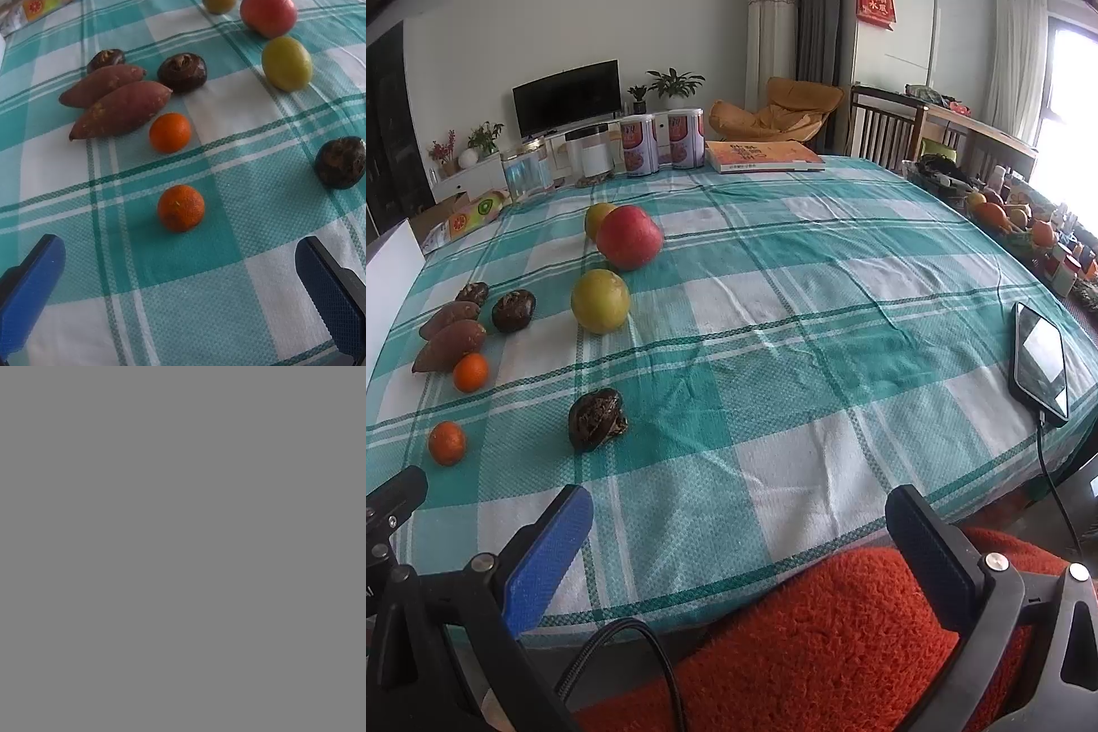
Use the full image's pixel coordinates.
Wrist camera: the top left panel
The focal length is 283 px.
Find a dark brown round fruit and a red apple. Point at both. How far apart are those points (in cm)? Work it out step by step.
Dark brown round fruit: at (183, 73), depth ≈ 25.9 cm
Red apple: at (267, 8), depth ≈ 26.7 cm
Difference in the image plane ≈ 12.5 cm
Depth difference = 26.7 - 25.9 = 0.8 cm
Total distance = √(difference in the image plane² + depth difference²) = √(12.5² + 0.8²) = 12.5 cm
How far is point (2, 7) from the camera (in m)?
2.080
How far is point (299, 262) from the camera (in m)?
0.107
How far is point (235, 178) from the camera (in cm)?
21.3
